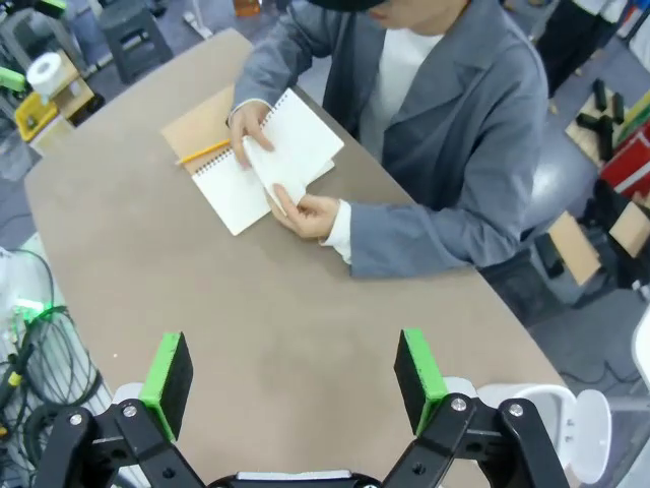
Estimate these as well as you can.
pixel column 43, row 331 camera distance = 65.2 centimetres
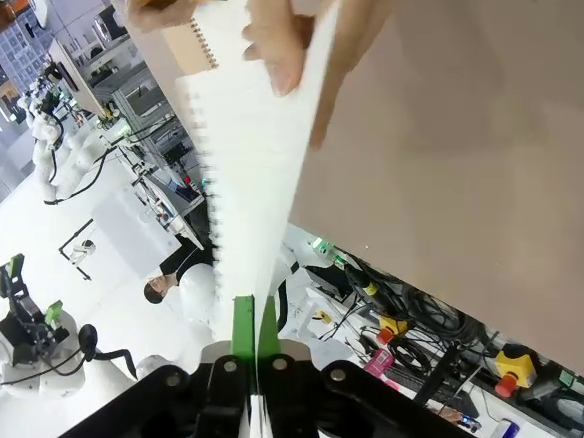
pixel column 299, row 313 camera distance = 134.3 centimetres
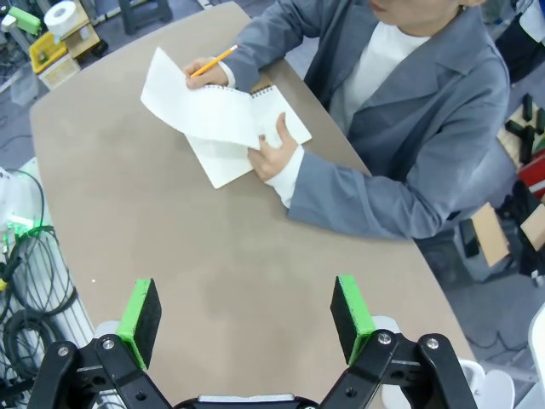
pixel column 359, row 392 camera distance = 7.2 centimetres
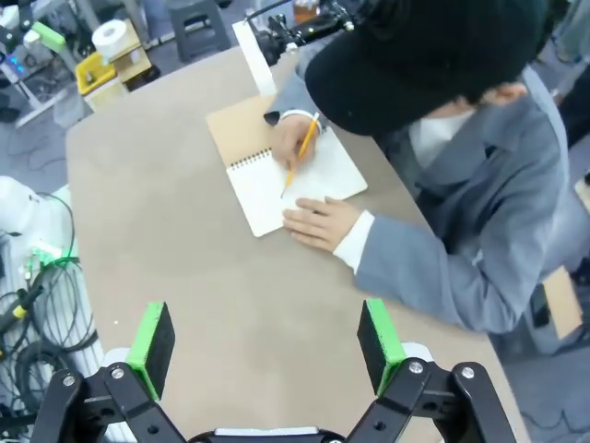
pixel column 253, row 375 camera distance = 46.6 centimetres
